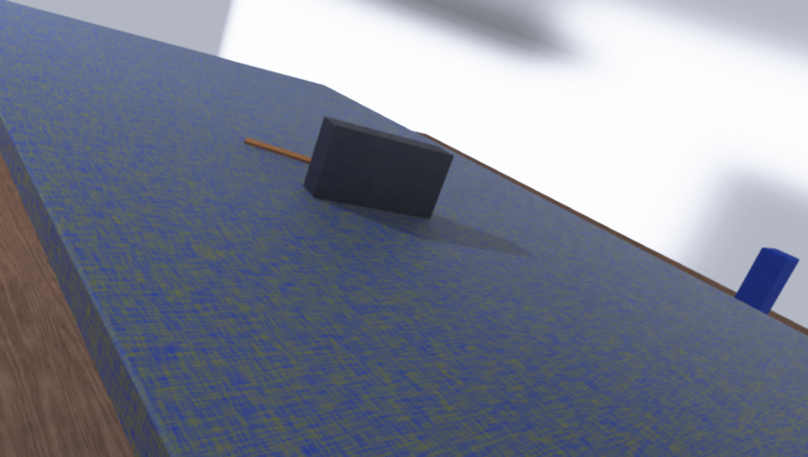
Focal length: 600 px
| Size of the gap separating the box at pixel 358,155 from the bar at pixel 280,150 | 10.1cm |
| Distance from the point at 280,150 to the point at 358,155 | 17.0cm |
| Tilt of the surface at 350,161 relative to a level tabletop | 90 degrees |
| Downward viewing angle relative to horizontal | 16 degrees |
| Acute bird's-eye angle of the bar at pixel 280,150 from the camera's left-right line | 4 degrees |
